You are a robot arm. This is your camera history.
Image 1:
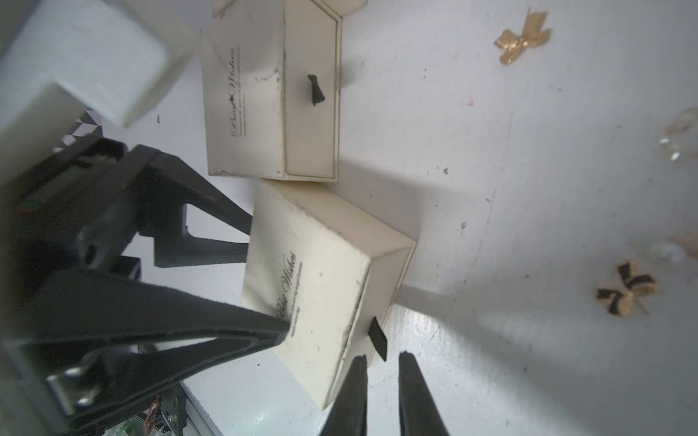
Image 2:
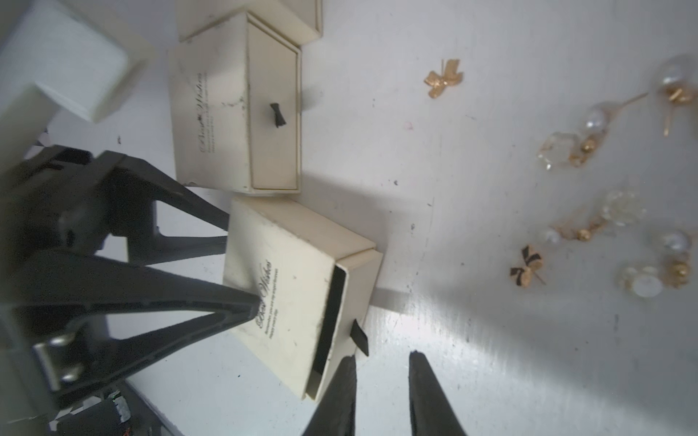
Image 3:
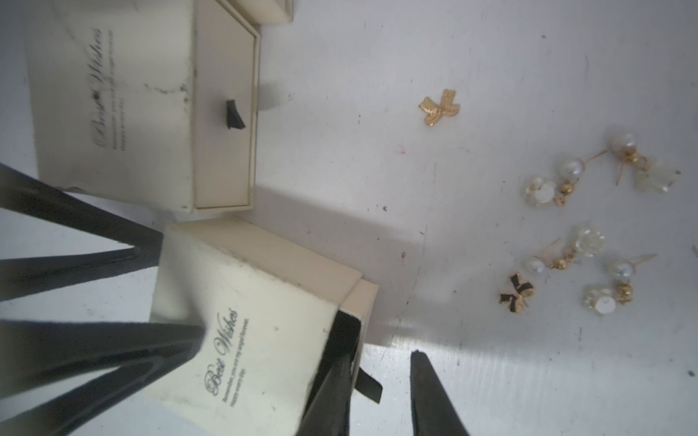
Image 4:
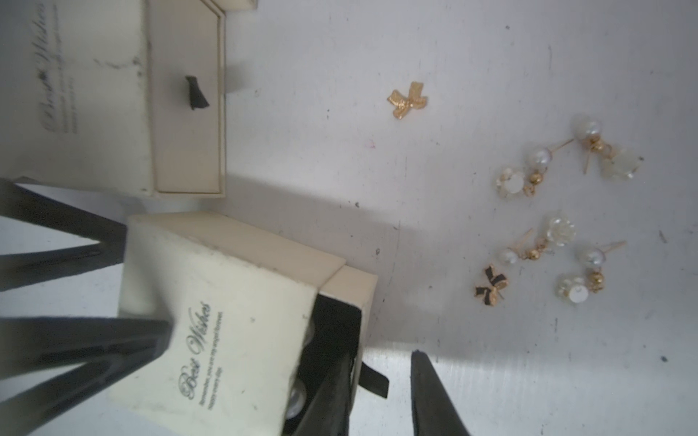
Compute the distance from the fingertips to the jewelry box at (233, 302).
roughly 5.6 cm

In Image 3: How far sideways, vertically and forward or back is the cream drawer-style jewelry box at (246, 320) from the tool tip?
left 4.8 cm, up 1.5 cm, forward 0.6 cm

